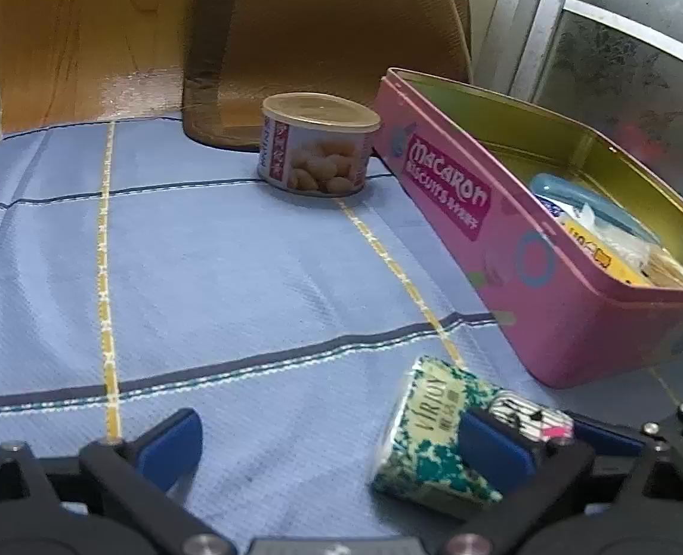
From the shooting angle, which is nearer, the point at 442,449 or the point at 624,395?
the point at 442,449

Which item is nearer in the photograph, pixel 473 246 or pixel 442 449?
pixel 442 449

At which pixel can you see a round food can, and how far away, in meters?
(318, 143), 0.290 meters

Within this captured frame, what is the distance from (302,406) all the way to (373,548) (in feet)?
0.379

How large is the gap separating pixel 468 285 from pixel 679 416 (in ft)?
0.485

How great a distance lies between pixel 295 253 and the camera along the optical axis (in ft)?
0.825

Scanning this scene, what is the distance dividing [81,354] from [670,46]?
0.713m

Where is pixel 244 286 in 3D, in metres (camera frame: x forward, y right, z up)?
(0.220, -0.049, -0.004)

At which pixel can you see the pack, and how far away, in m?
(437, 432), 0.139 m

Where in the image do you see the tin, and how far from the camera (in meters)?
[452,194], 0.285 meters

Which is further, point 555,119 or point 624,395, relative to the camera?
point 555,119

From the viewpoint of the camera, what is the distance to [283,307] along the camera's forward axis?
213mm

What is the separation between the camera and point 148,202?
268 millimetres

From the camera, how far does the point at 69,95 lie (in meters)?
0.393

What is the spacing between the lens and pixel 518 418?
5.70 inches

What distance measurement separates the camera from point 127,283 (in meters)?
0.203

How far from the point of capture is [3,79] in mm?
348

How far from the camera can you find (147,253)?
22.5cm

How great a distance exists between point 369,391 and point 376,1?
1.587 ft

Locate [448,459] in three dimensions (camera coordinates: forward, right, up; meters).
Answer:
(0.134, 0.035, -0.059)
